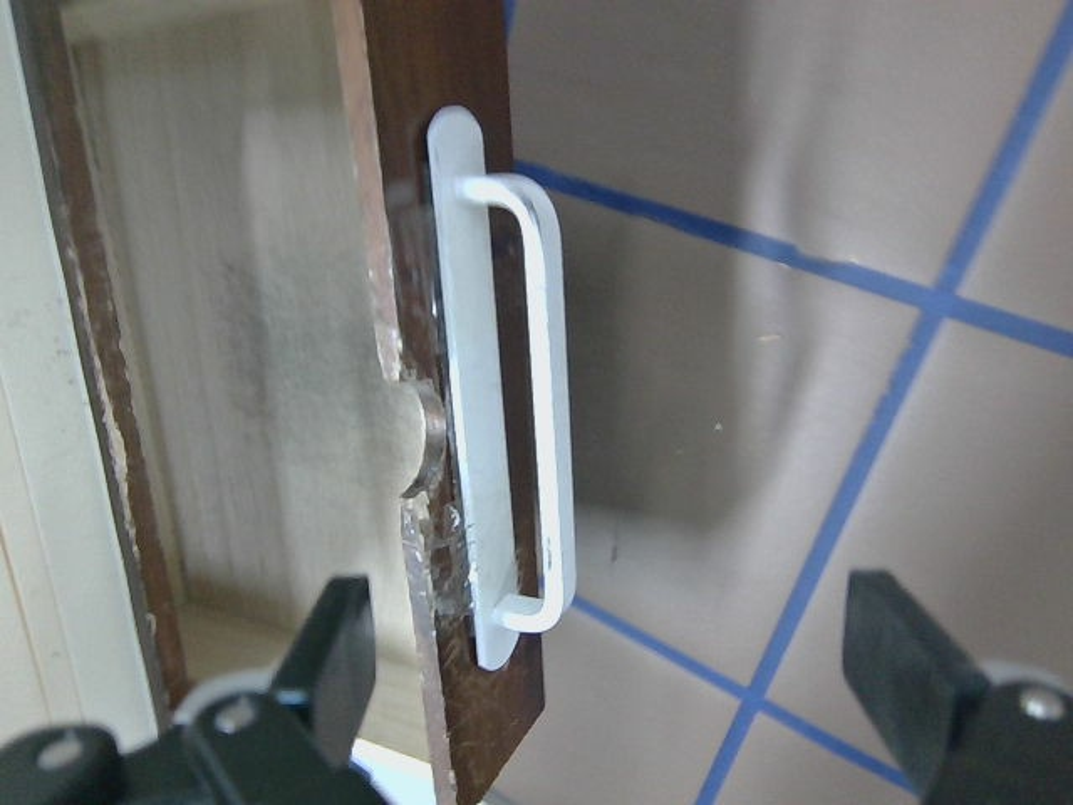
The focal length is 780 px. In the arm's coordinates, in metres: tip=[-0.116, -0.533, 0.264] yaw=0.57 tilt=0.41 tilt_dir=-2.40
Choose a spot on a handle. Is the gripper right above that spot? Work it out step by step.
Handle: at (463, 192)
Spot straight below the gripper: (781, 352)
Gap right in the picture ~ -0.078 m
Gap up in the picture ~ 0.077 m
Picture right, in the arm's axes = (cos(yaw), sin(yaw)) = (cos(0.57), sin(0.57)) = (0.842, 0.540)
Picture up, in the arm's axes = (-sin(yaw), cos(yaw)) = (-0.540, 0.842)
Move = gap right * picture right + gap up * picture up = -0.078 * (0.842, 0.540) + 0.077 * (-0.540, 0.842) = (-0.107, 0.023) m
Goal = tip + move = (-0.116, -0.533) + (-0.107, 0.023) = (-0.223, -0.510) m
Distance to move = sqrt((-0.107)**2 + 0.023**2) = 0.109 m
Lined up (within 0.02 m)? 0.109 >= 0.02, so no
